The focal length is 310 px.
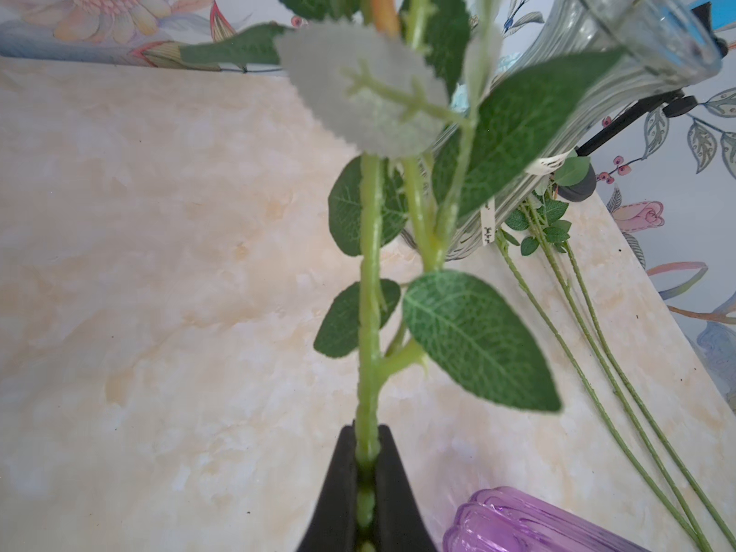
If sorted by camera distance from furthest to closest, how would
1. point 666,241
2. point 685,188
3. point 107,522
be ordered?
point 666,241 > point 685,188 > point 107,522

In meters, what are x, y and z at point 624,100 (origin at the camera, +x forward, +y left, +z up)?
(0.165, -0.138, 0.089)

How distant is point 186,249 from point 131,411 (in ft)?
0.345

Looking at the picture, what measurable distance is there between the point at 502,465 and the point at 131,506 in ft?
0.867

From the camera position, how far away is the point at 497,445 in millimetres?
272

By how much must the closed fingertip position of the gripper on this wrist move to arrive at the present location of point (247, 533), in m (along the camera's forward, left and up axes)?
(0.093, 0.073, -0.097)

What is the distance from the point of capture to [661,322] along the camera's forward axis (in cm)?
43.2

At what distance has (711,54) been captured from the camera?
0.150 m

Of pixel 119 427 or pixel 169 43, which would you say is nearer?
pixel 119 427

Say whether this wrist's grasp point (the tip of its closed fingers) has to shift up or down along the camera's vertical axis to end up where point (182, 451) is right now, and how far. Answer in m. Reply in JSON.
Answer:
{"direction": "down", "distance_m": 0.052}

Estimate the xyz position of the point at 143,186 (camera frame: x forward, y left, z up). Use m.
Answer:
(0.236, 0.173, 0.065)

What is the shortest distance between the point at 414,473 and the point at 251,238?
0.703 ft

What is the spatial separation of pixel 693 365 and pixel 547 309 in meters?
0.258

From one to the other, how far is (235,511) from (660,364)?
49.8cm

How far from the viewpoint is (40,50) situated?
24.1 cm

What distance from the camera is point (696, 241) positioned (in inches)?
18.54

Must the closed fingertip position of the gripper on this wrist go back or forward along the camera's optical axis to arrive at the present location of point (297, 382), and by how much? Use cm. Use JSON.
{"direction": "forward", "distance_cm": 13.3}

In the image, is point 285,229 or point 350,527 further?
point 285,229

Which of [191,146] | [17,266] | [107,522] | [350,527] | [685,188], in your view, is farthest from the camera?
[685,188]

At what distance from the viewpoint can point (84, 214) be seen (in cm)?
21.5

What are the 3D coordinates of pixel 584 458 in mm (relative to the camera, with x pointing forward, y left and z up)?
(301, -208, -164)

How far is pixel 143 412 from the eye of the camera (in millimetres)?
191

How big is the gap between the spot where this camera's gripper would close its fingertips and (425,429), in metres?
0.177

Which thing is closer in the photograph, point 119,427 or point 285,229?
point 119,427

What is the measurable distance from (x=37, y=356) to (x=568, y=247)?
49.4cm

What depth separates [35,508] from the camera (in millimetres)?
162

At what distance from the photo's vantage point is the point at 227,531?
0.187 meters
